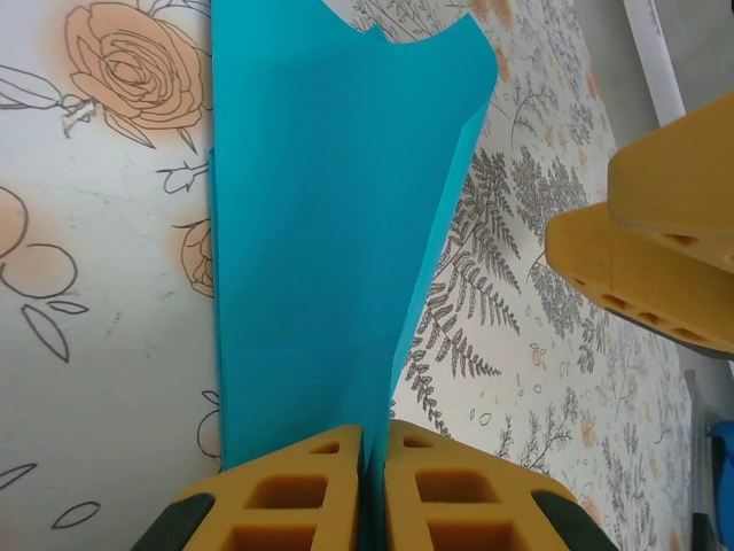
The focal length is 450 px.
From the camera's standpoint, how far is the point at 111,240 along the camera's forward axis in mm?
78

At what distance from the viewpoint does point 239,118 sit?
102 mm

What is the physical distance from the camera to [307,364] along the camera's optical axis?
0.312 ft

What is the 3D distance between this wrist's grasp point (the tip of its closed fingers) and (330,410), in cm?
1.1

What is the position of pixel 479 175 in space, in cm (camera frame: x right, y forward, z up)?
(5.2, 20.0, 4.4)

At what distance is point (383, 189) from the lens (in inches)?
4.52

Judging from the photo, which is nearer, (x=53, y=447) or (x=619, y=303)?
(x=53, y=447)

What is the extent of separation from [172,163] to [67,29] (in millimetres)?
28

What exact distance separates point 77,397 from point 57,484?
1.2 centimetres

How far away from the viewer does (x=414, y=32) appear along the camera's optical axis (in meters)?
0.180

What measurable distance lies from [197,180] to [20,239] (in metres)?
0.034

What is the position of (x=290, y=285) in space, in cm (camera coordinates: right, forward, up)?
(-1.6, 9.9, -0.2)

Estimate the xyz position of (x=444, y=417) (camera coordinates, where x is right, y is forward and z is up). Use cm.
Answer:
(2.6, 14.2, -4.5)

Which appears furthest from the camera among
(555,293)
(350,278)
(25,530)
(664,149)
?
(555,293)

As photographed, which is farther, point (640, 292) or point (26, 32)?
point (640, 292)

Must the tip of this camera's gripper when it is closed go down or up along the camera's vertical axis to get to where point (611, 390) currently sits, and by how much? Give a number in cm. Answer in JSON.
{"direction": "down", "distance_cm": 3.8}

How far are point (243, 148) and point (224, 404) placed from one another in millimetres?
55

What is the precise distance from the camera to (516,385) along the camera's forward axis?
18.4cm

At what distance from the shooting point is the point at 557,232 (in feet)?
0.468

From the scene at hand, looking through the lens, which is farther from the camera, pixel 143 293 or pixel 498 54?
pixel 498 54

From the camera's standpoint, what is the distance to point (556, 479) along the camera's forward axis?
196 mm

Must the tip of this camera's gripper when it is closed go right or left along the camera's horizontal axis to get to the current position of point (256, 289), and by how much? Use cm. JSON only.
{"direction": "left", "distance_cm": 2.4}

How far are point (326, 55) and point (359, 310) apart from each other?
2.84 inches

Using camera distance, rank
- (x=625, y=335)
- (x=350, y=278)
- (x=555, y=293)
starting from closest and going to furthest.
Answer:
(x=350, y=278), (x=555, y=293), (x=625, y=335)

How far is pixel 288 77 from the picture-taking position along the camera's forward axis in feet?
0.372

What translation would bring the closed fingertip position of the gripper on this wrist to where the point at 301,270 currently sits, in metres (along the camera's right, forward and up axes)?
(-0.015, 0.007, 0.036)

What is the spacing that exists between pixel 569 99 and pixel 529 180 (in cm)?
16.1
